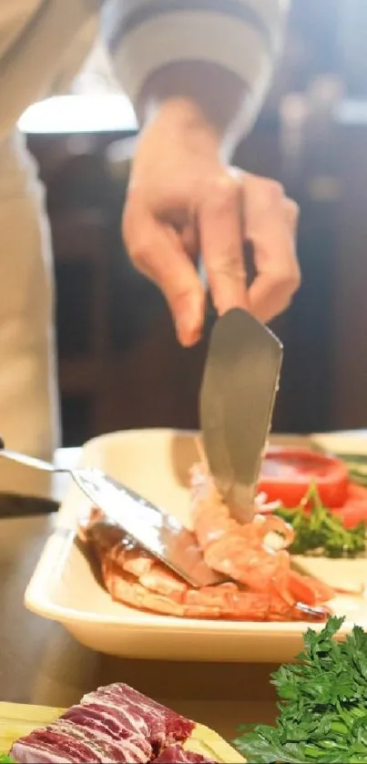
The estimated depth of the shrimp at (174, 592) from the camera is 802 mm.
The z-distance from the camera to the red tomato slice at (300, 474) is 1024 mm.
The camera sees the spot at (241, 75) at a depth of 1121 mm.
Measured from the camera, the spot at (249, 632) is 755 mm away.
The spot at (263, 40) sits 1129 mm from the camera.
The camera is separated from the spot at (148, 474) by 1075 mm.
